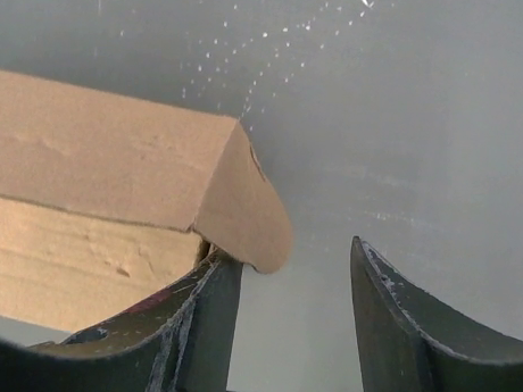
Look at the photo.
The sideways correction needed to align the end effector with the box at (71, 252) is 0.075 m left.
